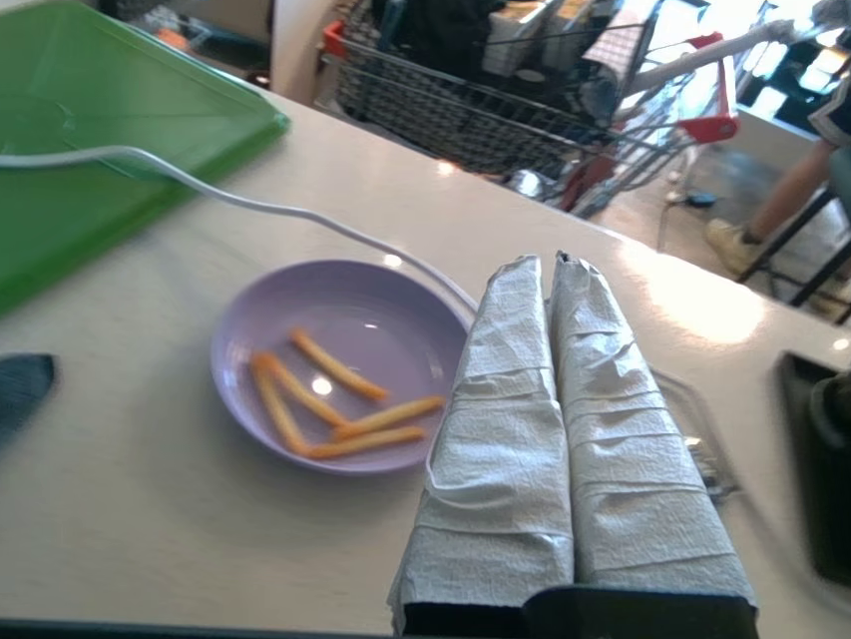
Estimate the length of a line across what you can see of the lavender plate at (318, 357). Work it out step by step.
True span: about 16.2 cm
Opposite edges: (221, 325), (430, 395)
Span in pixels = sqrt((430 - 221)^2 + (395 - 325)^2) = 220 px
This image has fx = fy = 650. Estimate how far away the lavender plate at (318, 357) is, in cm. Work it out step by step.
Distance = focal length * true span / span in pixels = 650 * 16.2 / 220 = 47.9 cm
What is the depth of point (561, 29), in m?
1.057
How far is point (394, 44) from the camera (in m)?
1.071
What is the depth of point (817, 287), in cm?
190.5
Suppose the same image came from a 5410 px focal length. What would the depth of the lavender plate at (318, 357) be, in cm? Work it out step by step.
Distance = focal length * true span / span in pixels = 5410 * 16.2 / 220 = 398.4 cm
